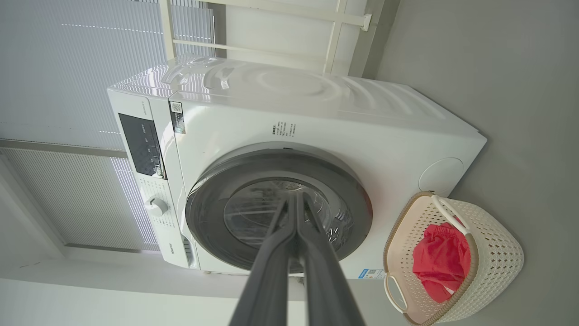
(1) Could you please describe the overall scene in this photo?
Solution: The photo, which appears turned on its side, shows a white front-loading washing machine with a dark round door standing on a grey floor. A light-coloured basket holding red fabric sits near it, and there are window blinds and a pale railing in the background. A dark gripper reaches into view in front of the machine.
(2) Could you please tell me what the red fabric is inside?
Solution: A light-coloured basket
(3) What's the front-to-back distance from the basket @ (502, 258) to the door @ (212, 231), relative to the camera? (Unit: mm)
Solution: 253
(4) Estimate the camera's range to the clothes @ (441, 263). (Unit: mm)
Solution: 460
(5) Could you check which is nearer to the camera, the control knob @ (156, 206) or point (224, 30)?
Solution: control knob @ (156, 206)
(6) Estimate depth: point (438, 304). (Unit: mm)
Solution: 546
